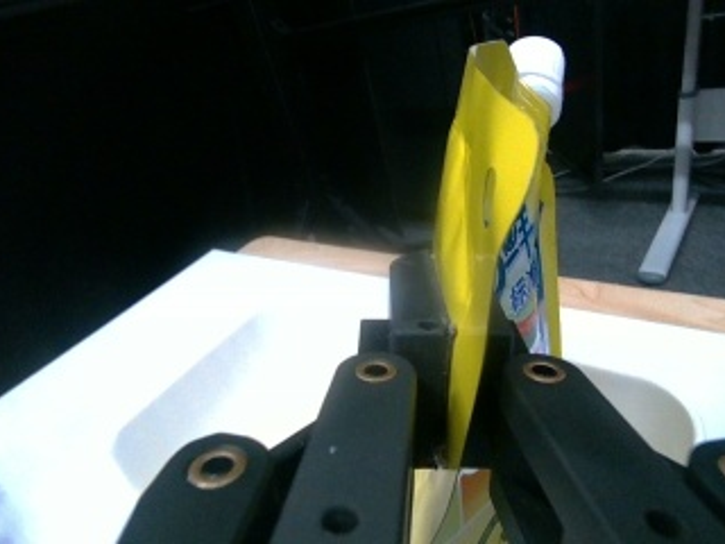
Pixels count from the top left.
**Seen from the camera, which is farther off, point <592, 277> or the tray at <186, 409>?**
point <592, 277>

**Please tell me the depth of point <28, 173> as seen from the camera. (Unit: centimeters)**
92.4

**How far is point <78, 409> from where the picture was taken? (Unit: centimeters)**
42.2

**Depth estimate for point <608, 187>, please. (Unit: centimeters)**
180.2

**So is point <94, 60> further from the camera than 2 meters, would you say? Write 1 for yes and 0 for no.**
0

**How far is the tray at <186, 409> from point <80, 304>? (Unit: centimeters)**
89.3

